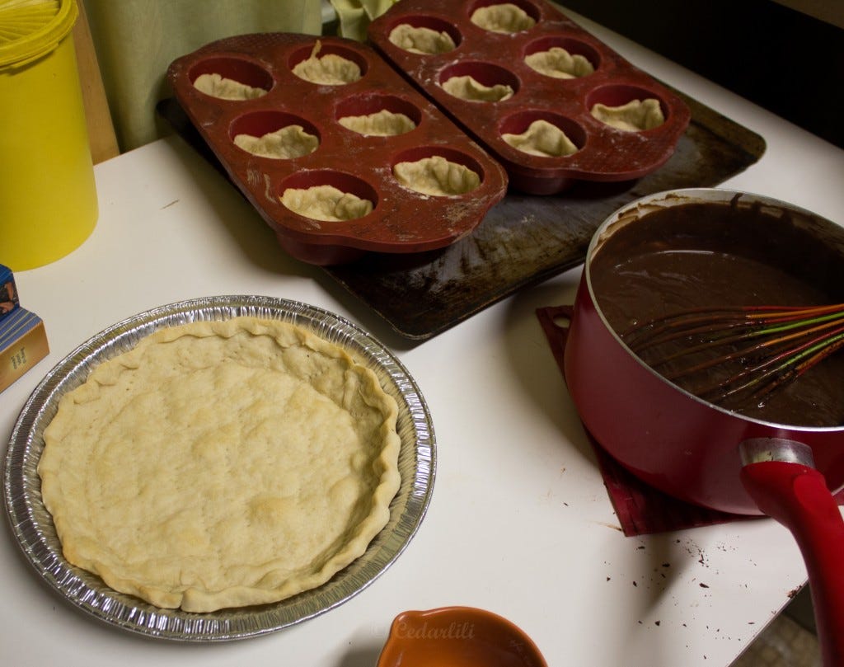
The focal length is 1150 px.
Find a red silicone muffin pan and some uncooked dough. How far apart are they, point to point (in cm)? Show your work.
Red silicone muffin pan: pixel (335, 147), depth ≈ 86.0 cm
Uncooked dough: pixel (220, 463), depth ≈ 70.8 cm
Gap in the image plane ≈ 22.8 cm
Depth gap = 86.0 − 70.8 = 15.2 cm
Straight-line distance = √(gap in the image plane² + depth gap²) = √(22.8² + 15.2²) = 27.4 cm
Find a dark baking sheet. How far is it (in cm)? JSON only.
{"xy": [521, 231], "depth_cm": 87.0}
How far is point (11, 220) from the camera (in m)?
0.772
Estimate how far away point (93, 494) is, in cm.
68.6
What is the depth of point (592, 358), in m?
0.707
